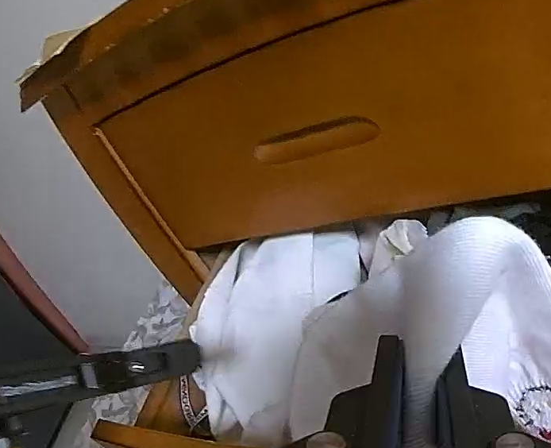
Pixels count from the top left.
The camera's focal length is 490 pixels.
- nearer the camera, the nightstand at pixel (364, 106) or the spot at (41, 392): the spot at (41, 392)
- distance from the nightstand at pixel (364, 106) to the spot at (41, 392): 241 millimetres
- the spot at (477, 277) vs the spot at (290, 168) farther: the spot at (290, 168)
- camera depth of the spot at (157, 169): 412 millimetres
